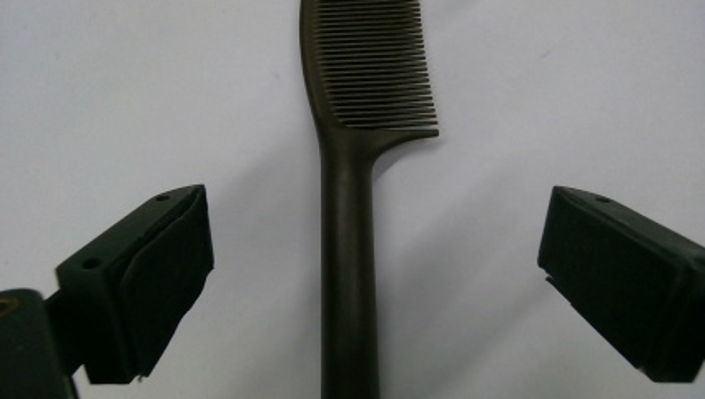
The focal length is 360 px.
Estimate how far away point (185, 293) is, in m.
0.084
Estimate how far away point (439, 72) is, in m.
0.147
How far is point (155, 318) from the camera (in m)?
0.072
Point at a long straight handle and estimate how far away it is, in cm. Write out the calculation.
Location: (351, 373)
Edges: (323, 277), (373, 277)
Size in pixels = 373 - 323 = 50 px
Physical size ≈ 1.7 cm
Depth = focal length × physical size / size in pixels = 360 × 1.7 / 50 = 12.2 cm
